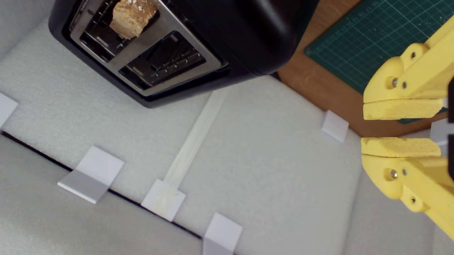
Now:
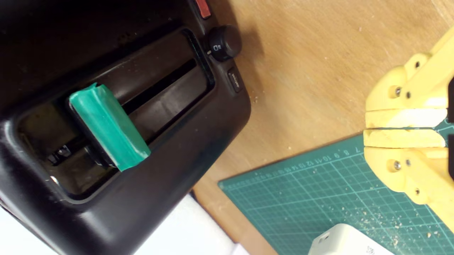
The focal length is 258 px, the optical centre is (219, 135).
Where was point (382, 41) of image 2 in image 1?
out of view
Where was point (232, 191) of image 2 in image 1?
[320, 53]
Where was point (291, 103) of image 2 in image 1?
out of view
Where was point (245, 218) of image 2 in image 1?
[335, 78]
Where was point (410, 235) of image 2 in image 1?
out of view
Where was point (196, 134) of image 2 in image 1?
out of view
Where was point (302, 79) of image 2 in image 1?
out of view
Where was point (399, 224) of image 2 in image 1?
out of view
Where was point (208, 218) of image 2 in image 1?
[295, 94]
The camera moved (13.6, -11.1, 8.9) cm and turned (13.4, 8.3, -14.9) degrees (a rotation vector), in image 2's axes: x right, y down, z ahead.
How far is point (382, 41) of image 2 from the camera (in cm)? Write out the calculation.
Match in image 1: out of view, so can't triangulate
Estimated depth ≈ 26.5 cm
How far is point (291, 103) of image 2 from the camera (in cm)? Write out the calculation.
Match in image 1: out of view, so can't triangulate
Estimated depth ≈ 36.4 cm
